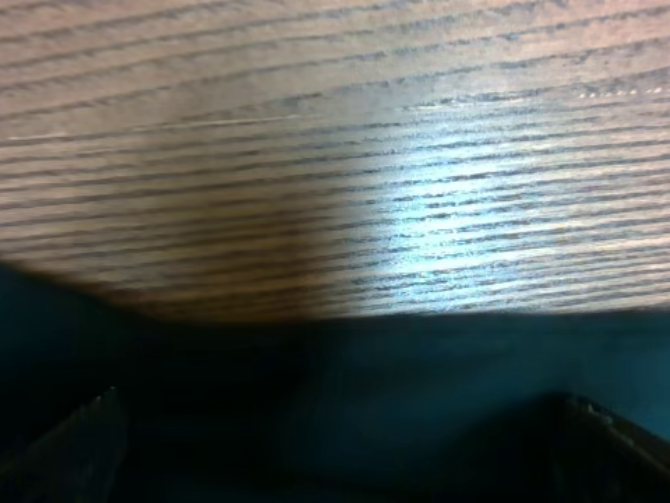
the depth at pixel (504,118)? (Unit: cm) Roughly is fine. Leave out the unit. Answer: 10
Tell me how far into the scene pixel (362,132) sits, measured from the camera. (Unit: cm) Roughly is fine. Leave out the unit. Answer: 10
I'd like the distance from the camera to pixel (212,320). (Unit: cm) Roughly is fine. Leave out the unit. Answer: 10
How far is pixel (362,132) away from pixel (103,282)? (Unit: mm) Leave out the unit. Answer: 67
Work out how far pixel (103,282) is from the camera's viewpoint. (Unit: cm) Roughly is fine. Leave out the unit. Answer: 10
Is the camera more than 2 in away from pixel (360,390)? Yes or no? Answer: yes
